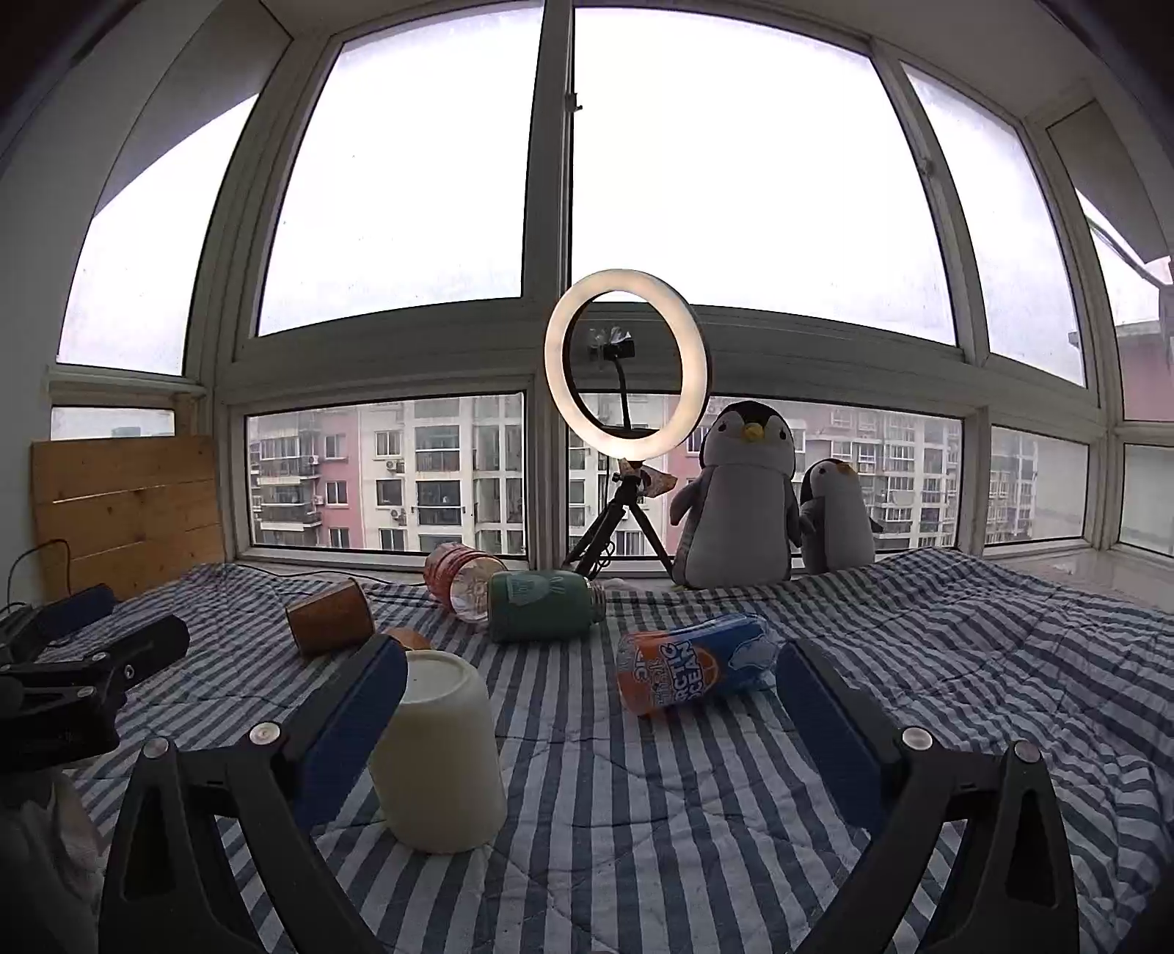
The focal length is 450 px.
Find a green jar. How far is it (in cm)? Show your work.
Pixel: (556, 604)
Edges: (488, 606), (604, 604)
Apparent size = sqrt((604 - 488)**2 + (606 - 604)**2) = 116 px
Physical size ~ 12.6 cm
Depth = focal length * physical size / apparent size = 450 * 12.6 / 116 = 48.9 cm
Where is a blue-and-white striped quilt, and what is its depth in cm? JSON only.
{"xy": [682, 829], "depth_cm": 20.3}
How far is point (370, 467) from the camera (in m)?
0.796
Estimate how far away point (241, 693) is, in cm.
29.6
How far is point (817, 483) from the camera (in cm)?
68.4
